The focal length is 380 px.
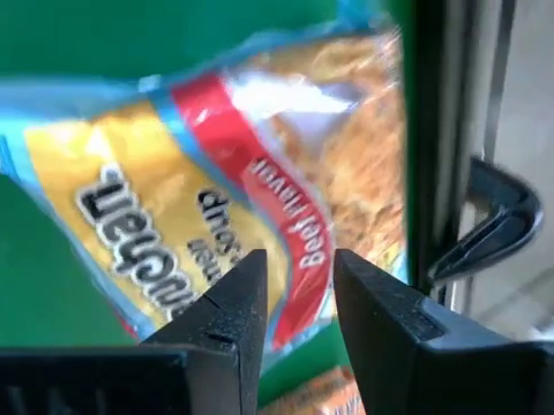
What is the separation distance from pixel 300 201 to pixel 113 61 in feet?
0.22

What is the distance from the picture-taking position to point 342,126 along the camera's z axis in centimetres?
11.0

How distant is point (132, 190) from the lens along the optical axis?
9.8 cm

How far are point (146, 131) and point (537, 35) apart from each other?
1.79 meters

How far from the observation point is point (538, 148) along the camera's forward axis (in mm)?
1775

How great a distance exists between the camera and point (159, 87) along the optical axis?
3.90 inches

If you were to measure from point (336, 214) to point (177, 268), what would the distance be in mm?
54

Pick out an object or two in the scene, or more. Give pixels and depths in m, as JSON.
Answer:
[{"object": "yellow noodle packet", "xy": [195, 197], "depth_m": 0.105}]

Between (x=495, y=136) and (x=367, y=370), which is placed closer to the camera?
(x=367, y=370)

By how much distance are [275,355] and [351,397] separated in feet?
0.31

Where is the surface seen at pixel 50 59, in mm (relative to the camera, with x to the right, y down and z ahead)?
(-61, -40, 99)

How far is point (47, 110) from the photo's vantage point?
90mm

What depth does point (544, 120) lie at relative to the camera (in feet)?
5.54

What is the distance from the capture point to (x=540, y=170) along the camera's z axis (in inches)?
73.84

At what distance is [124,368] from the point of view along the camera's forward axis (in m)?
0.03

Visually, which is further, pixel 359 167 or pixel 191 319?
pixel 359 167

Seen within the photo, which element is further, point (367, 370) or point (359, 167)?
point (359, 167)

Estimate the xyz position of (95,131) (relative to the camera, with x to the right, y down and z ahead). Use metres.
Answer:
(-0.045, -0.019, 0.091)
